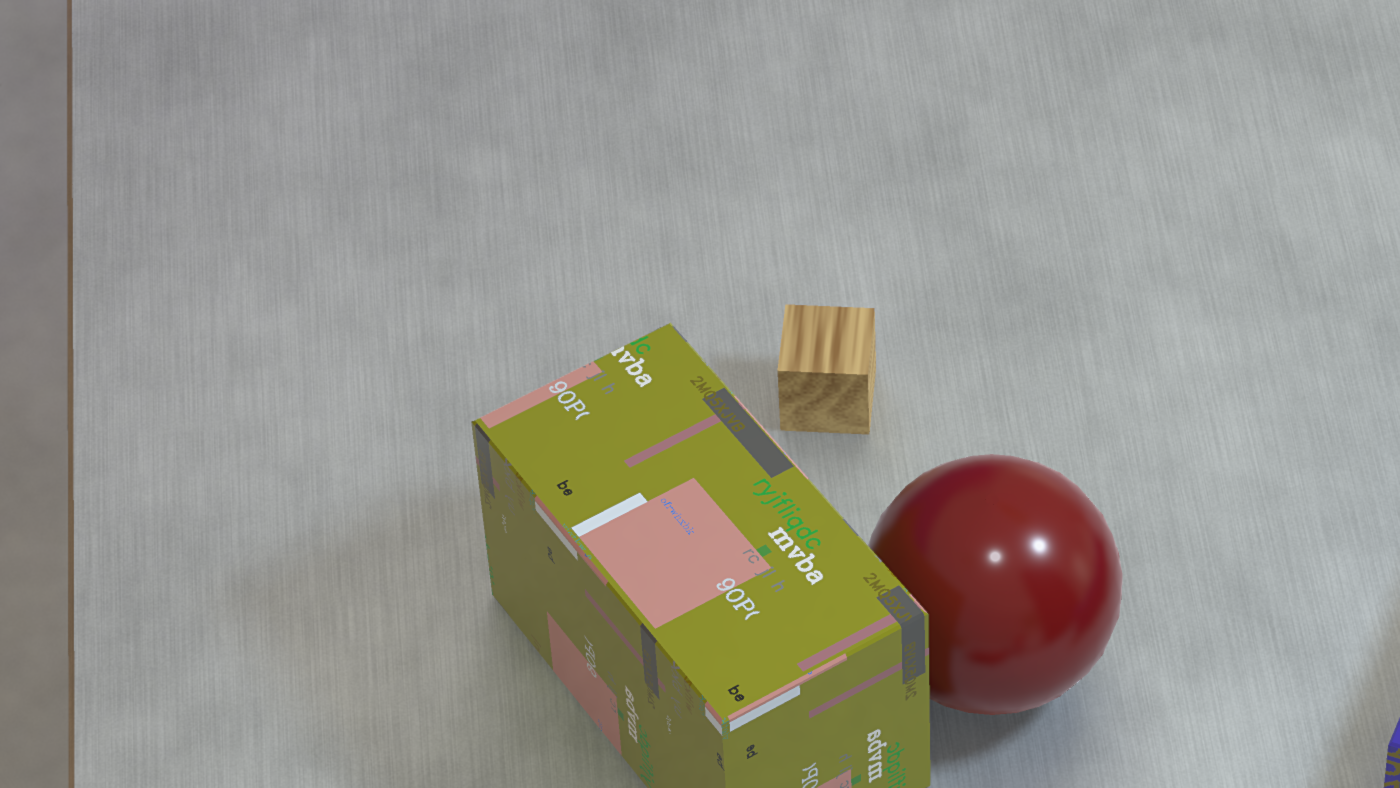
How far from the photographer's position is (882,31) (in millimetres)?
1494

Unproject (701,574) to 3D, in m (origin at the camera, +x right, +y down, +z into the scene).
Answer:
(0.000, 0.048, 1.251)

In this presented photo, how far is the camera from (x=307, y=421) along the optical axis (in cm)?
139.5

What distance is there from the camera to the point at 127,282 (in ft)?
4.712

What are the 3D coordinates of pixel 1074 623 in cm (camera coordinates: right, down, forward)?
(10.0, 6.1, 126.9)

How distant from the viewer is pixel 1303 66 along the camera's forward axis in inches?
58.09

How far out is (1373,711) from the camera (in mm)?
1306

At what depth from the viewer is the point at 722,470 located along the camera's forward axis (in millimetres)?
1275

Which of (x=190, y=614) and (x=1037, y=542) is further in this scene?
(x=190, y=614)

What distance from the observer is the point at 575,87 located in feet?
4.868

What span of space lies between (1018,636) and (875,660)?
0.046 metres

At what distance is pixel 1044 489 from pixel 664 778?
0.129 m

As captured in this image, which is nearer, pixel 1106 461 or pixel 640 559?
pixel 640 559

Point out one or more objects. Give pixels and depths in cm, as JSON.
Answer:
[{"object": "block", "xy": [827, 369], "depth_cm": 136.5}, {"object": "ball", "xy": [1003, 579], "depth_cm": 126.1}]

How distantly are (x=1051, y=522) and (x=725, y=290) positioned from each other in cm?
18.8

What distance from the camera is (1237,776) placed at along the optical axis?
1.294 metres
